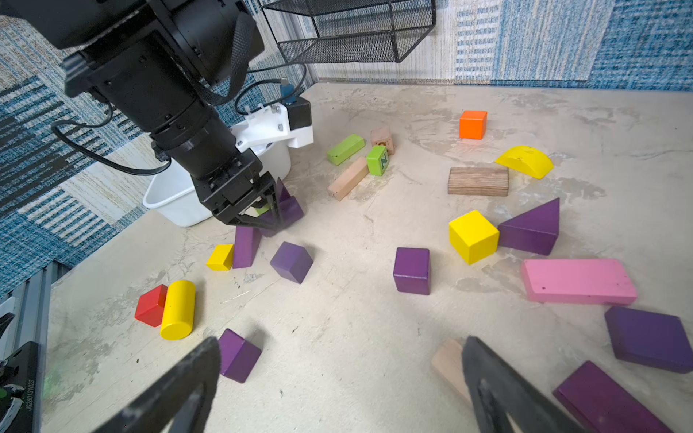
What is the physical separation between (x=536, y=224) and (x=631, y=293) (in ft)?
0.22

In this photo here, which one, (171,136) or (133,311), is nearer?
(171,136)

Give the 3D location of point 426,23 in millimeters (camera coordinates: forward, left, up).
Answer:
(441, -143, 323)

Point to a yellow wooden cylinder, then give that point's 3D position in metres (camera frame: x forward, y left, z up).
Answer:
[178,309], at (0.274, 0.190, -0.098)

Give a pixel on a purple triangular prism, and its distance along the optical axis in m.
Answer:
(530, 231), 0.210 m

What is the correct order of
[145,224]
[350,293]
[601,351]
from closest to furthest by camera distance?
1. [601,351]
2. [350,293]
3. [145,224]

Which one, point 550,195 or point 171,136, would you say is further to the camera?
point 550,195

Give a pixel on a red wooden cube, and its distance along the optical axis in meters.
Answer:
(150, 305), 0.286 meters

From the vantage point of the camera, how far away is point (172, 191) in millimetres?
449

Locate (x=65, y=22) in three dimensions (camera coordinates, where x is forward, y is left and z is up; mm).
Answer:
(141, 166, 107)

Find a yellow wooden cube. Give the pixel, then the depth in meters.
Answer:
[473, 235], 0.221 meters

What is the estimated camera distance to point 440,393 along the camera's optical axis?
0.597 ft

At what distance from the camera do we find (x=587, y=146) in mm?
283

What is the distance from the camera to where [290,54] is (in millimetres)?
558

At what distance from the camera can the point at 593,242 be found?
21.7 centimetres

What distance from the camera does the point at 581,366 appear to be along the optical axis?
0.522 feet

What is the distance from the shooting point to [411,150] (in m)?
0.37

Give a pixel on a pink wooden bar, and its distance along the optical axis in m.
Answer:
(577, 282), 0.188 m

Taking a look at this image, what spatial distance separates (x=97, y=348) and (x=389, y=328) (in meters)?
0.37

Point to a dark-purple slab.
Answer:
[649,338]

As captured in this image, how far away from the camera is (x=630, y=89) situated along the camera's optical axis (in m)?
0.35

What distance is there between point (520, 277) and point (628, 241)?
0.09 metres

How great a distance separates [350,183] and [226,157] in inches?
6.55
